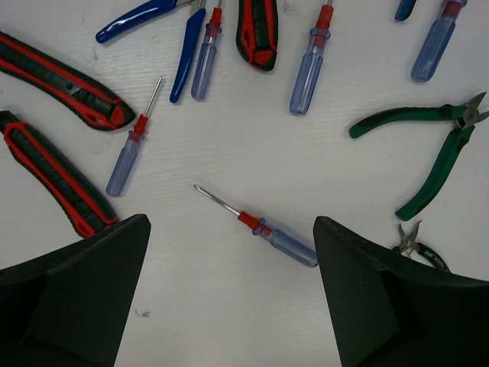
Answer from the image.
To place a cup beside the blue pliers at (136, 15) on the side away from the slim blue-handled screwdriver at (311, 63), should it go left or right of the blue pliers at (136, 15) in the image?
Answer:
left
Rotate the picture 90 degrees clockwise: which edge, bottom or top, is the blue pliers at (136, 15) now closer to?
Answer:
top
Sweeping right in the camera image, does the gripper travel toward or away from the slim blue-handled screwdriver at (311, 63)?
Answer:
toward
